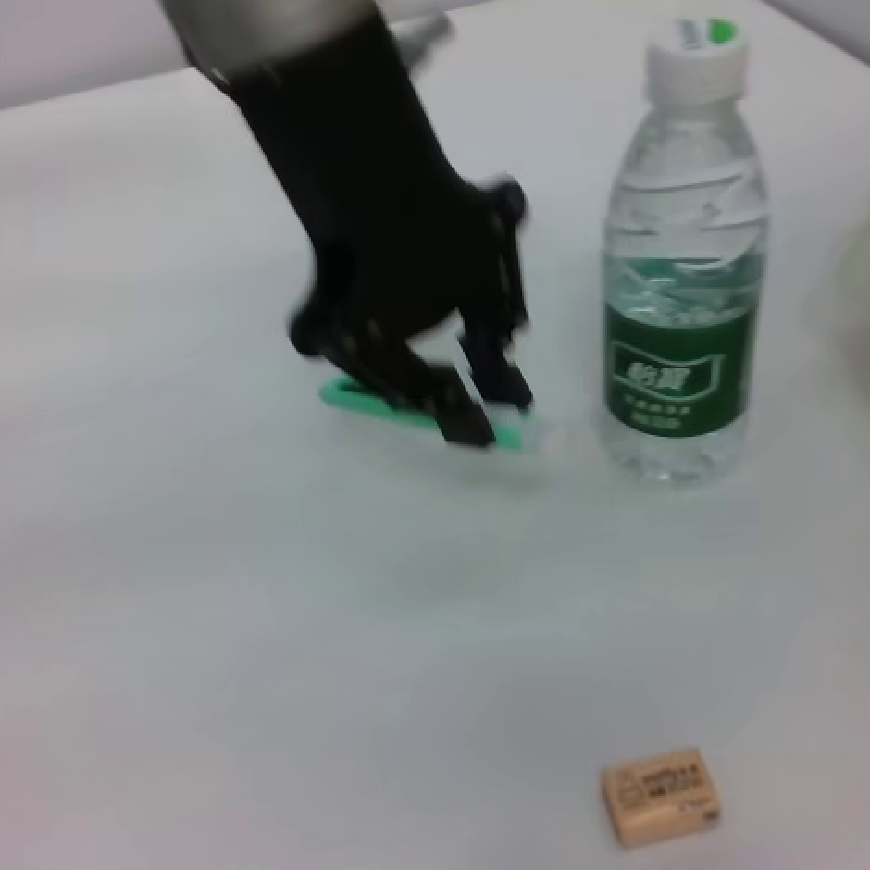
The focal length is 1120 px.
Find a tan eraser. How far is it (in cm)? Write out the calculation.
Pixel: (663, 800)
Edge pixels: (608, 811), (714, 784)
Apparent span = sqrt((714 - 608)**2 + (811 - 784)**2) = 109 px
Actual span ~ 3.4 cm
Distance from the camera = focal length * actual span / apparent span = 1120 * 3.4 / 109 = 34.9 cm
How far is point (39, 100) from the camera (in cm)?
81.5
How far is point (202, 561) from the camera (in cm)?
45.0
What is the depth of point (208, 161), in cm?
71.6
